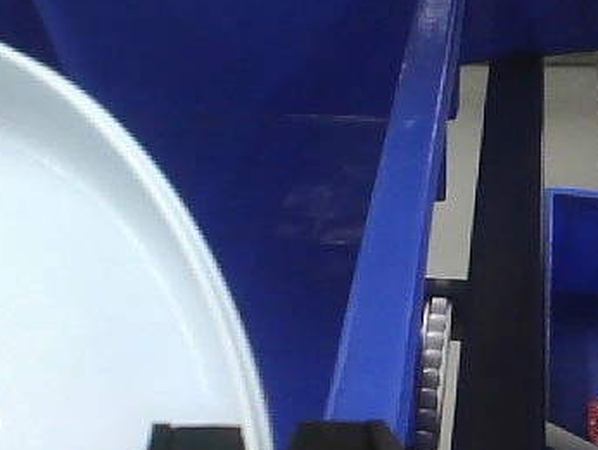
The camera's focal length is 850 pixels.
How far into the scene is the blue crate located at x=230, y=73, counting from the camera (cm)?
That's 64.7 centimetres.
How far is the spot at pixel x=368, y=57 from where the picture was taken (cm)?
About 61.9 centimetres from the camera.
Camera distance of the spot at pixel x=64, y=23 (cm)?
It's 66.5 centimetres away.
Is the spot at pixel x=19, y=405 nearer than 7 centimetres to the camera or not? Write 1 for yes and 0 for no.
0
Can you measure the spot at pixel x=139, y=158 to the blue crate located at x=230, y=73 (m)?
0.524 metres
